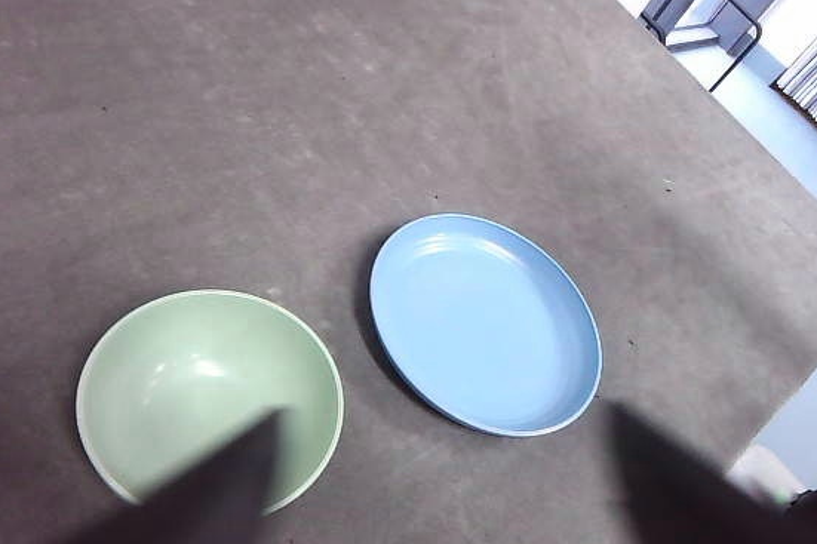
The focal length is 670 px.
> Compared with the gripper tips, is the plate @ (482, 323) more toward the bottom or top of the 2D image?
The plate @ (482, 323) is closer to the top edge than the gripper tips.
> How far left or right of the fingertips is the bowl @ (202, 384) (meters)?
Just about 0.152 m left.
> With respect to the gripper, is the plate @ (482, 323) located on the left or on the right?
I'd say right.
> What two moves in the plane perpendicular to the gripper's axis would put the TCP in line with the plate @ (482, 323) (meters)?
Move the gripper 0.026 m right and 0.165 m down.
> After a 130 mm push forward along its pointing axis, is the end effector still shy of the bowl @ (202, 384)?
yep
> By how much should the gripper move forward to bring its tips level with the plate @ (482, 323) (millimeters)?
About 380 mm along the axis.
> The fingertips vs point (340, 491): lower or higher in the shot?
In the shot, the fingertips appear higher than point (340, 491).
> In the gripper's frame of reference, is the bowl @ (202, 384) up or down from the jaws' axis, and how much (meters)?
The up/down move of the end effector in its own frame that lines it up with the bowl @ (202, 384) is 0.145 m down.
